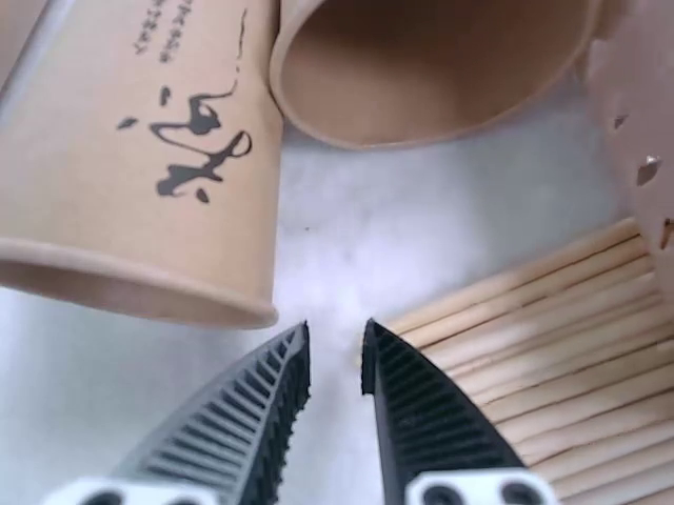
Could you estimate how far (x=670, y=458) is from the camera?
12.2cm

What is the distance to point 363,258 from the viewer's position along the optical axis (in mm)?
136

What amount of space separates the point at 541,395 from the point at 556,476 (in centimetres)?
2.0

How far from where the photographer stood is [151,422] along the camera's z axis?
5.40 inches

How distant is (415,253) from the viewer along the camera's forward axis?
135 mm

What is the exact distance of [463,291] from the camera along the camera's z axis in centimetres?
13.0

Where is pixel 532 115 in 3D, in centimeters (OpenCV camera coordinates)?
(5.8, -3.7, 13.5)

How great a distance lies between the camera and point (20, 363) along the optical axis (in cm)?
14.3

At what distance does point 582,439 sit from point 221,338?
10.0 centimetres

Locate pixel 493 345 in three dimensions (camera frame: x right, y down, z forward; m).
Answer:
(0.045, 0.027, 0.129)

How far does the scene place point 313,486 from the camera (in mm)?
132

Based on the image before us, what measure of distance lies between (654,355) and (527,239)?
43mm

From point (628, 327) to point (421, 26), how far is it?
97 mm

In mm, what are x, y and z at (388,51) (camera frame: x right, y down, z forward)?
(17, -55, 136)

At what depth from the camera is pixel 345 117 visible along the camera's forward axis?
130 millimetres

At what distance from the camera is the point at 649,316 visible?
0.123m

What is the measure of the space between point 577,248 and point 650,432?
5.0cm
